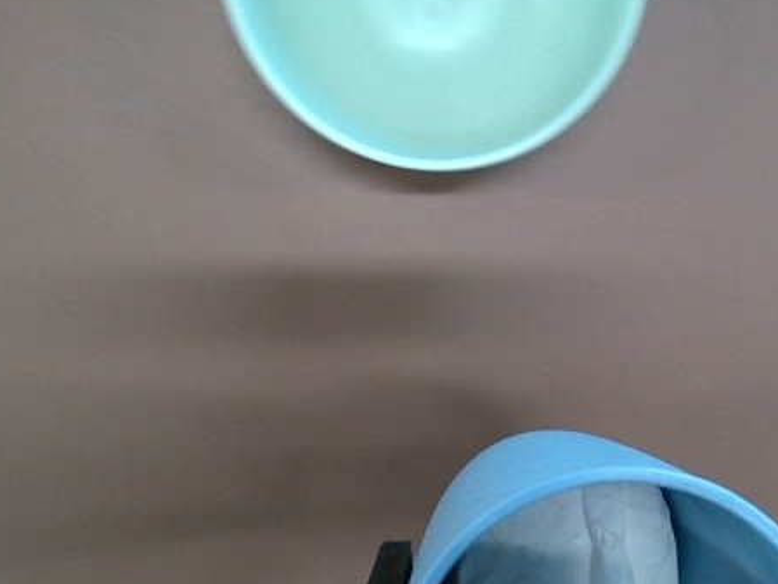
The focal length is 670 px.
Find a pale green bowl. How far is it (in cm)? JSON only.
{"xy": [439, 35], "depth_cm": 25.5}
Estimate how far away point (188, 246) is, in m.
0.268
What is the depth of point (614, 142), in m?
0.280
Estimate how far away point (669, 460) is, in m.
0.310
